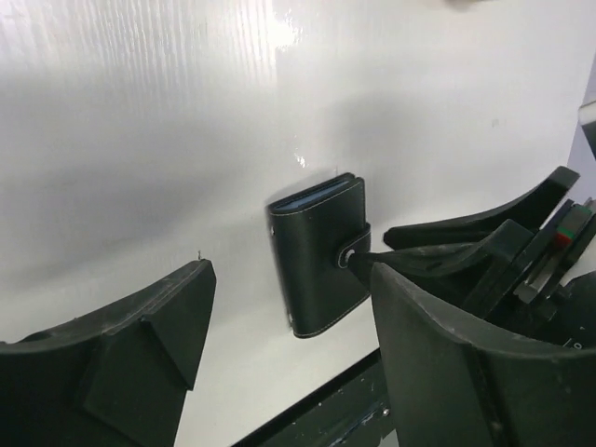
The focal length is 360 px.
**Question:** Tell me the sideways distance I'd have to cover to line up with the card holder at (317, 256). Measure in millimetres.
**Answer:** Should be 17 mm right.

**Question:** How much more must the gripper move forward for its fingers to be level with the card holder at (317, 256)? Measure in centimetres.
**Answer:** That'd be 5.7 cm.

